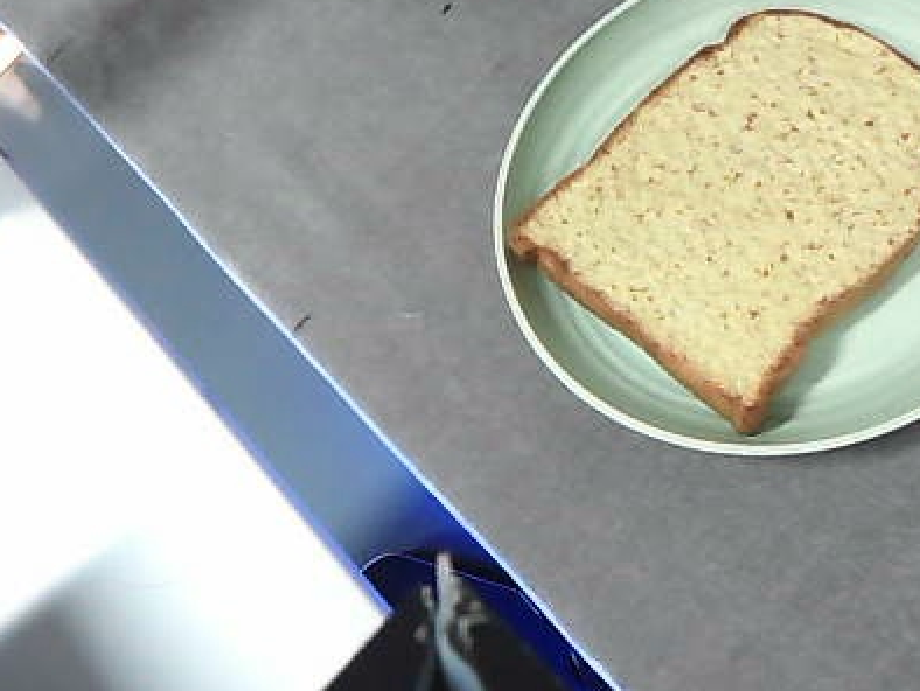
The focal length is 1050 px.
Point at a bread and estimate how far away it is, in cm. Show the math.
Location: (764, 190)
Opposite edges: (629, 334), (878, 43)
Size in the image = sqrt((878 - 629)^2 + (334 - 43)^2) = 383 px
Actual size ≈ 14.0 cm
Distance from the camera = focal length * actual size / size in the image = 1050 * 14.0 / 383 = 38.4 cm
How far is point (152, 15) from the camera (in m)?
0.530
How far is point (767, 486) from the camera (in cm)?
37.0
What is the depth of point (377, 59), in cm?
47.8
